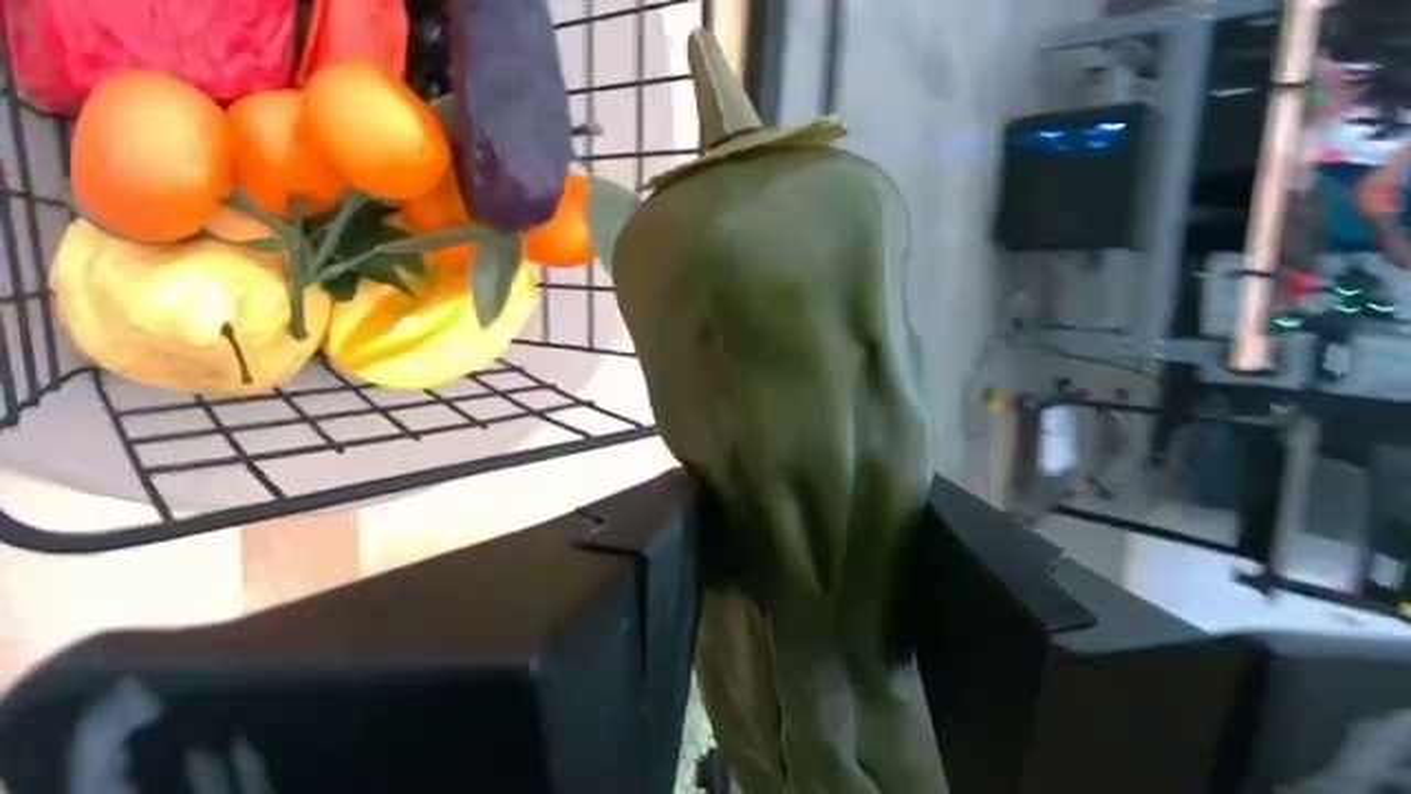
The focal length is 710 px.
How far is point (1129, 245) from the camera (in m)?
2.443
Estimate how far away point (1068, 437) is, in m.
3.000
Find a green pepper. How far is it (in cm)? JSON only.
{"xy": [785, 309], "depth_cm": 8.3}
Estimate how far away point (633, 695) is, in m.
0.061
